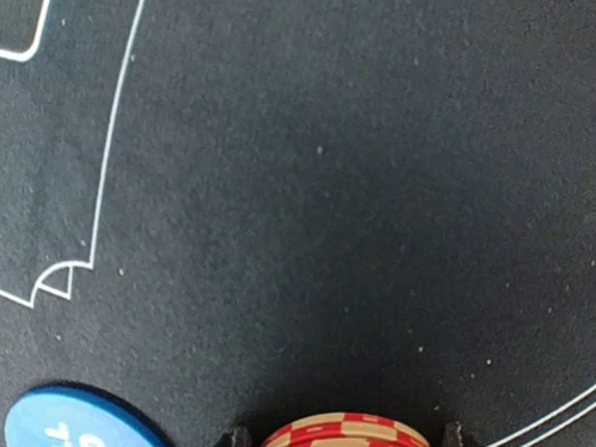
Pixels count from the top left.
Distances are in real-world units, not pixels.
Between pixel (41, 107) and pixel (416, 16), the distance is 2.7 in.
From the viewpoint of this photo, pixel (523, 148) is 3.0 in away.
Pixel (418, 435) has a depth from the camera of 3.5 in.
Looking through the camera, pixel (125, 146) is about 3.2 in away.
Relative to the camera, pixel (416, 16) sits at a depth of 2.8 in.
